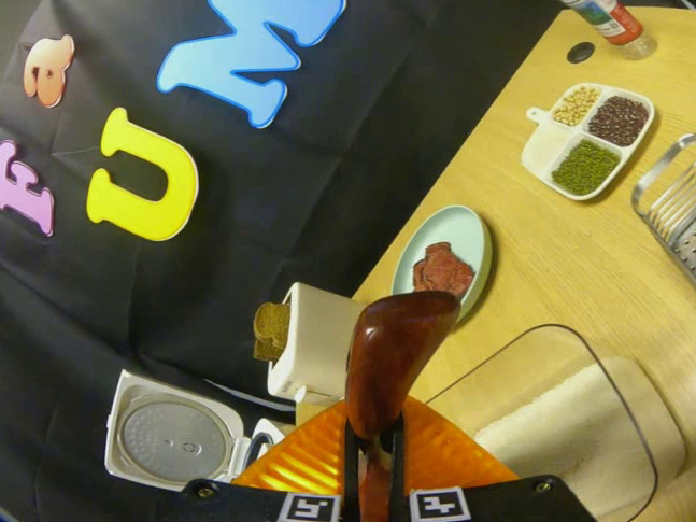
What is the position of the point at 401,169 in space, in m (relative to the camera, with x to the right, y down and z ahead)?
(0.109, -0.212, 0.683)

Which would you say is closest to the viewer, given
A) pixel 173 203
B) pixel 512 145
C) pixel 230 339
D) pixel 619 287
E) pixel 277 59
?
pixel 619 287

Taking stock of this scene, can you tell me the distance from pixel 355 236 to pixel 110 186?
0.630m

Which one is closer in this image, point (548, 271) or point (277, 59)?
point (548, 271)

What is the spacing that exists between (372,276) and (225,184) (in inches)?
15.35

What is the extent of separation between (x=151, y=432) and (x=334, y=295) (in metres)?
0.412

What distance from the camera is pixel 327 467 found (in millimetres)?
87

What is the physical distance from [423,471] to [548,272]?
29.5 centimetres

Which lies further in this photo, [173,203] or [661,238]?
[173,203]

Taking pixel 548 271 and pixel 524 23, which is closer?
pixel 548 271

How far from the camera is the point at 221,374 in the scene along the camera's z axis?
3.399ft

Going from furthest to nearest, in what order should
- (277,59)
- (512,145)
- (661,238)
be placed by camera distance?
(277,59)
(512,145)
(661,238)

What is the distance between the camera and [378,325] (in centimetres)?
8.5

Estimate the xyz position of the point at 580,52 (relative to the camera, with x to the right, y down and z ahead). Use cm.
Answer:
(33.1, -34.4, 32.6)

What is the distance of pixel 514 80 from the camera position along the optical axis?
18.89 inches

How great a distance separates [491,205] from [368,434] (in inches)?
16.30

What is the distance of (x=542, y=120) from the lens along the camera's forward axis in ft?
1.219

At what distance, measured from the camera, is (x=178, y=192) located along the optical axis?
0.709 metres

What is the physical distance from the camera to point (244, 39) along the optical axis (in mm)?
525

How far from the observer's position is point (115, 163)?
0.665 m

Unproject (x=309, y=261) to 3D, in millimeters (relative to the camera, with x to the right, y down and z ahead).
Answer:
(-92, 0, 817)

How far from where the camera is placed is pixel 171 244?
789 millimetres

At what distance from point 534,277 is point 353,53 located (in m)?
0.547
